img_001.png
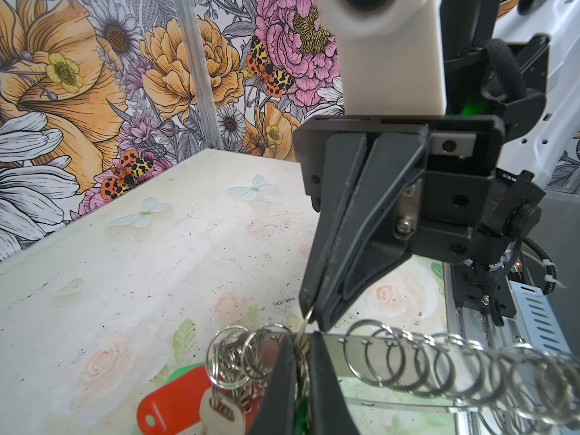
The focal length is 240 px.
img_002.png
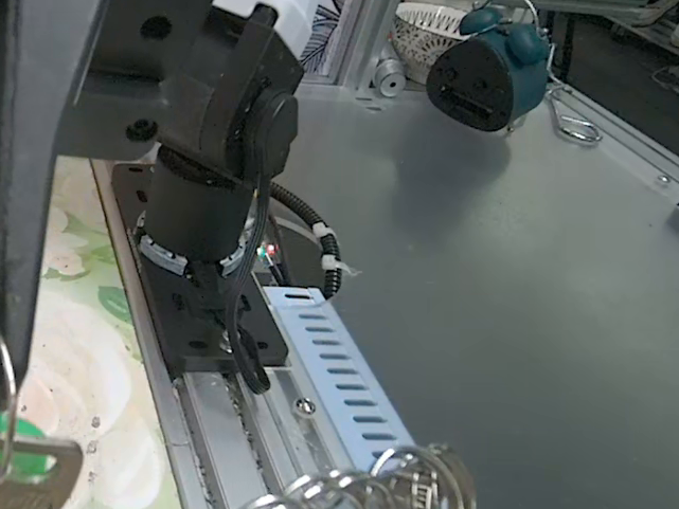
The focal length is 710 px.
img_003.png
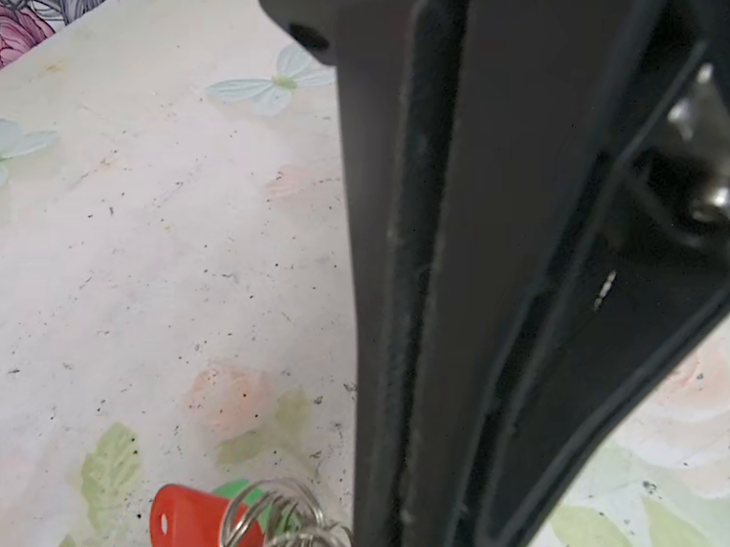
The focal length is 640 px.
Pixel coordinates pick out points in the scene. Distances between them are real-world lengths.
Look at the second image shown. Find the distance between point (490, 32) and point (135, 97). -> That's roughly 62.0 cm.
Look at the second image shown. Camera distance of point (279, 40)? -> About 37.6 cm from the camera.
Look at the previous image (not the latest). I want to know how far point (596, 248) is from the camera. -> 65.0 cm or so.
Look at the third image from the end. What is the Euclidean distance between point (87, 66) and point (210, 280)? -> approx 51.7 cm
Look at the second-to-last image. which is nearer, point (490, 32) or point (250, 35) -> point (250, 35)
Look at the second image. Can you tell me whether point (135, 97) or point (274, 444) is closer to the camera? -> Point (135, 97).
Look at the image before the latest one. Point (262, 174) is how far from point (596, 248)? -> Roughly 32.7 cm.
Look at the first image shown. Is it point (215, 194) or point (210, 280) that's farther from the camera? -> Looks like point (215, 194).
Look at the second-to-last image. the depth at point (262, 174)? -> 41.0 cm, roughly.
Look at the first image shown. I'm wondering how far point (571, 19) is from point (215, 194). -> My estimate is 59.1 cm.
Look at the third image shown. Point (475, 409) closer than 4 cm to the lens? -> Nope
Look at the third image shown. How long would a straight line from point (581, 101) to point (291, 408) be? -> ~27.2 cm
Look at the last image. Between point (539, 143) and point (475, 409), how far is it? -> About 2.9 cm.
